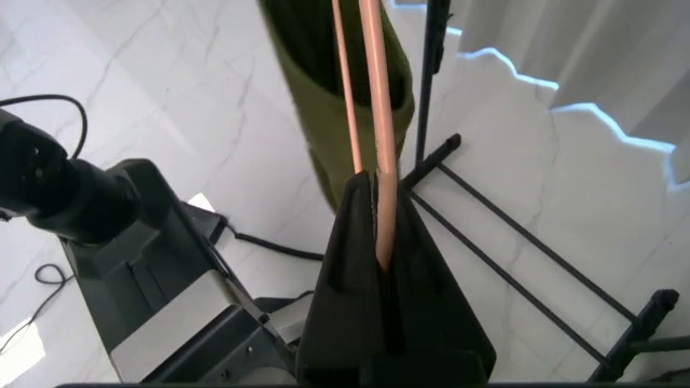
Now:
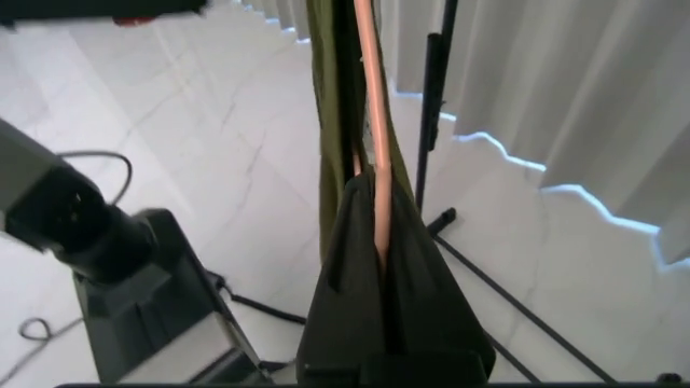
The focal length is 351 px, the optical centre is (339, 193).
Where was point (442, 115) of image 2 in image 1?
[448, 31]
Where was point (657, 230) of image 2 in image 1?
[672, 148]
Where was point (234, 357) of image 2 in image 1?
[234, 314]
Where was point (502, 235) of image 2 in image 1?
[509, 160]
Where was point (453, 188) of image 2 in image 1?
[458, 111]
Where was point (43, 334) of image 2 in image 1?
[58, 278]
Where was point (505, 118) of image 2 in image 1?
[515, 32]
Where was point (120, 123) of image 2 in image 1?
[96, 57]
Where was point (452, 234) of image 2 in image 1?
[456, 161]
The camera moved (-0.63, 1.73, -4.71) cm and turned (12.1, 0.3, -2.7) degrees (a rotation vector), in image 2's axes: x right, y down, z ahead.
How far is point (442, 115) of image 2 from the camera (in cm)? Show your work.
In image 1: (448, 31)
Lens distortion: small
Corrected for the turn = (448, 31) rotated by (-12.1, -0.3, 2.7) degrees = (444, 119)
Disparity in y = 119 - 115 = 4 px, too small to triangulate
Estimated depth ≈ 159.3 cm
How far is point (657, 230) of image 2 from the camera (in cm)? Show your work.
In image 1: (672, 148)
Lens distortion: too large to triangulate
Estimated depth ≈ 111.2 cm
